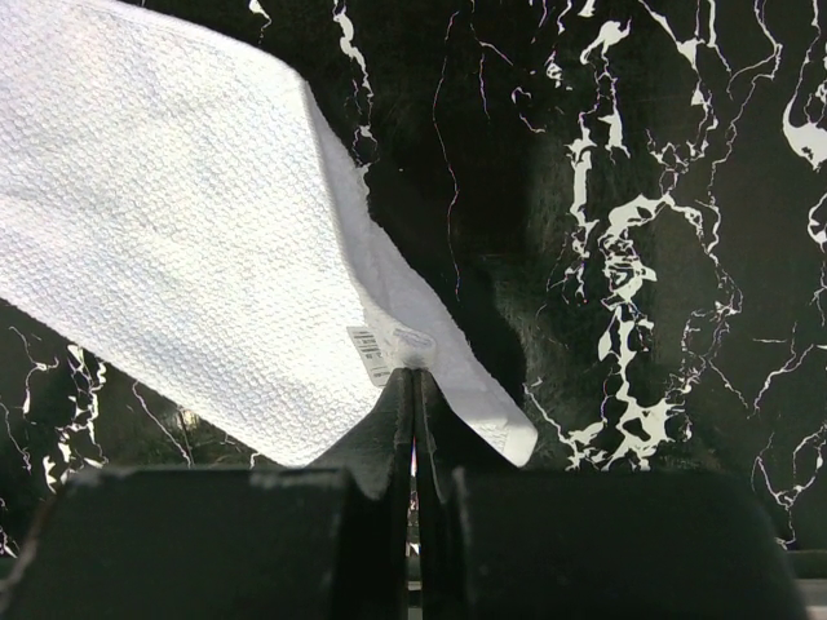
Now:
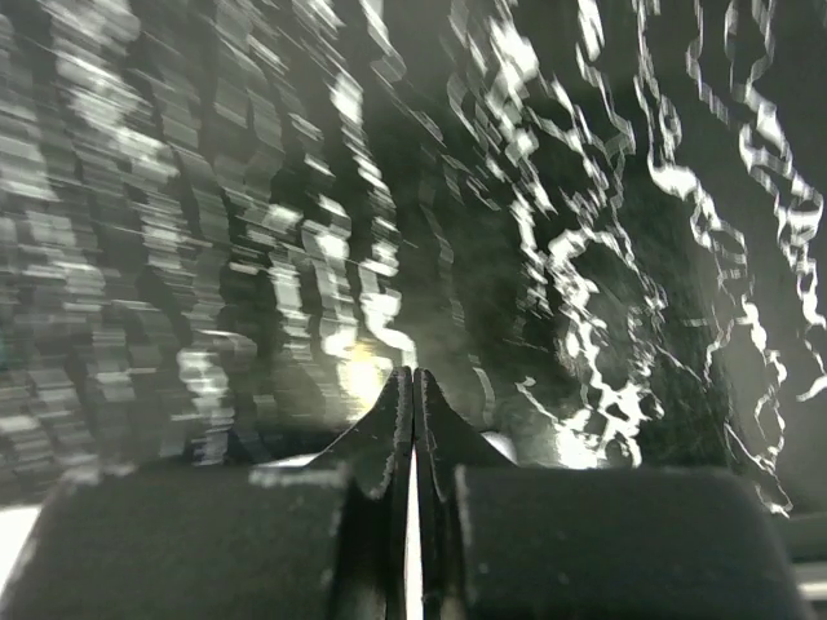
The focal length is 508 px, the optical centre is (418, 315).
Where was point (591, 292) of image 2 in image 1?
[647, 282]
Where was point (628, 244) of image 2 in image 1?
[717, 225]
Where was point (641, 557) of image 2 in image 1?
on the gripper
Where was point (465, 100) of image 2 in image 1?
out of view
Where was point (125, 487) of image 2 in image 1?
on the gripper
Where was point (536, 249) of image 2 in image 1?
[588, 210]
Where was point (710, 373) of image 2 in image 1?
[760, 401]
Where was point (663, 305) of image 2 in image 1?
[734, 313]
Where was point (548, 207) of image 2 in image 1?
[621, 148]
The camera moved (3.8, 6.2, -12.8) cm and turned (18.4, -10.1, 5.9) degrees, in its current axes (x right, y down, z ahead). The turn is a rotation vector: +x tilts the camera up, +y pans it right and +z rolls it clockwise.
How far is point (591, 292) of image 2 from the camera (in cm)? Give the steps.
Same point in image 1: (647, 282)
Lens distortion: small
Corrected for the turn = (647, 282) rotated by (-18.4, 10.1, -5.9) degrees = (777, 421)
Disparity in x = 777 - 591 = 186 px
Pixels from centre = 777 - 418 = 359 px
Depth = (focal length * move right - pixels from centre * move ahead) / disparity = (508 * 3.8 - 359 * (-12.8)) / 186 = (1930.4 - (-4595.2)) / 186 = 6525.6 / 186 = 35.1 cm
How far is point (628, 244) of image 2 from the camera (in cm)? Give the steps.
Same point in image 1: (717, 225)
Lens distortion: small
Corrected for the turn = (717, 225) rotated by (-18.4, 10.1, -5.9) degrees = (843, 350)
Disparity in x = 843 - 628 = 215 px
Pixels from centre = 843 - 418 = 425 px
Depth = (focal length * move right - pixels from centre * move ahead) / disparity = (508 * 3.8 - 425 * (-12.8)) / 215 = (1930.4 - (-5440)) / 215 = 7370.4 / 215 = 34.3 cm
